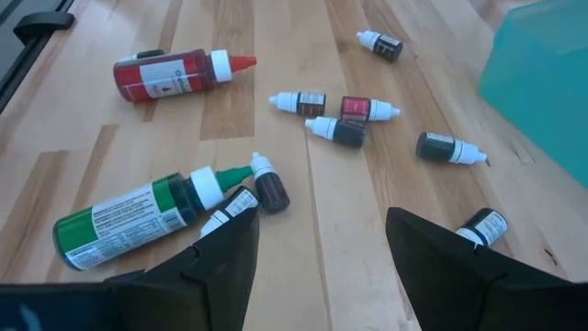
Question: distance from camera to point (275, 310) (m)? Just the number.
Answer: 0.176

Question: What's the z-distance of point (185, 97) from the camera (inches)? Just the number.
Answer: 10.9

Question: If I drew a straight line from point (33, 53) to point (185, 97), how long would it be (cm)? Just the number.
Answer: 19.6

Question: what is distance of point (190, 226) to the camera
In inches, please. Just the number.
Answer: 8.1

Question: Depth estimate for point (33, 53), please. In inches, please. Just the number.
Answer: 12.7

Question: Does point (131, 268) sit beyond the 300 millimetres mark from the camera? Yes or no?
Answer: No

